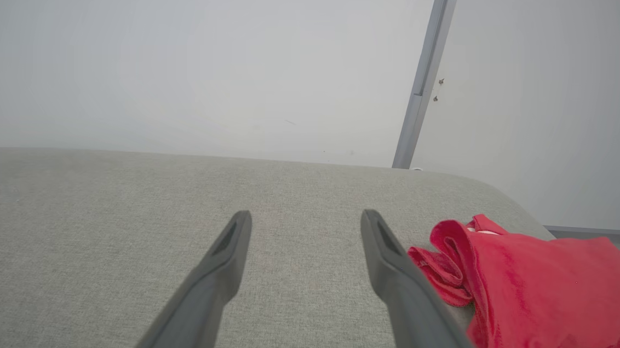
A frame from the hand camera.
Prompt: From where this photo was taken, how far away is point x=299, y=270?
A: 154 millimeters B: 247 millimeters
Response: B

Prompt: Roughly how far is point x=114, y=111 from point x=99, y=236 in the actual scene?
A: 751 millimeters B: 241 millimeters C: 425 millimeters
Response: C

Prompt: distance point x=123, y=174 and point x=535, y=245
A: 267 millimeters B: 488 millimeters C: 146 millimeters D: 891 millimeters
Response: B

